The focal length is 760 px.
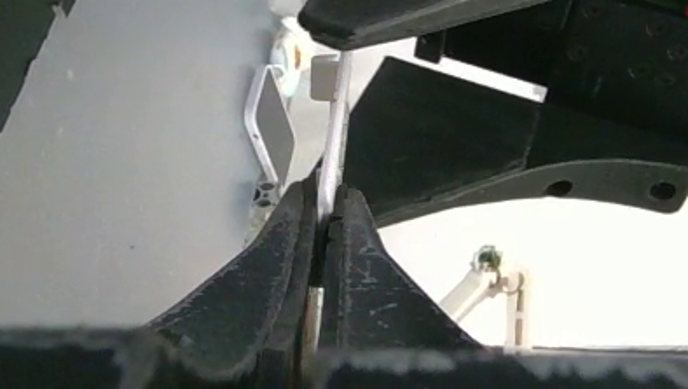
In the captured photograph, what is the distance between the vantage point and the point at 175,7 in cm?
56.2

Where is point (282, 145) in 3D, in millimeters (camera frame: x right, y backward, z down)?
(-69, -846, -56)

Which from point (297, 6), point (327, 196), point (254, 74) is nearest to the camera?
point (327, 196)

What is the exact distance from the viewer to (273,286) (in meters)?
0.09

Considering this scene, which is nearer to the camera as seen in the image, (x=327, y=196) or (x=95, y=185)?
(x=327, y=196)

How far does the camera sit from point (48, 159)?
0.40 meters

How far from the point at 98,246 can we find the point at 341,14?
0.36 metres

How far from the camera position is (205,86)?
632mm

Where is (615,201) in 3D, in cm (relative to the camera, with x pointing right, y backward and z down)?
(8.1, -22.4, 0.2)

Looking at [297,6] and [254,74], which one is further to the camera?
[297,6]

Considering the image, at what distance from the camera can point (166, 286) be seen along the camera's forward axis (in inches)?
22.34

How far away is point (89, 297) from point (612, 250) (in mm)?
1019

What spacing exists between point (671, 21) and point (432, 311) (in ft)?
0.49

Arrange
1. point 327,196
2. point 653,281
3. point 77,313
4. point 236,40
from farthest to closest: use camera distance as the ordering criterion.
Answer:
point 653,281 → point 236,40 → point 77,313 → point 327,196

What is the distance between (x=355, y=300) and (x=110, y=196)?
0.41 metres

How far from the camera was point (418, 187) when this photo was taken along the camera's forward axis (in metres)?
0.20

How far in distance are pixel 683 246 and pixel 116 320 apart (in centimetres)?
103.0

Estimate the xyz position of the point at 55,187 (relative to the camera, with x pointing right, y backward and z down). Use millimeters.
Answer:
(-154, -406, -4)

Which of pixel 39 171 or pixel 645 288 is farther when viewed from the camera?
pixel 645 288

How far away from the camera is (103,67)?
453 mm

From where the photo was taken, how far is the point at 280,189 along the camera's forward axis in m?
0.84

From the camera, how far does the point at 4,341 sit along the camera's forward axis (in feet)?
0.12

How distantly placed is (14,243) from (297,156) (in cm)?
55.9
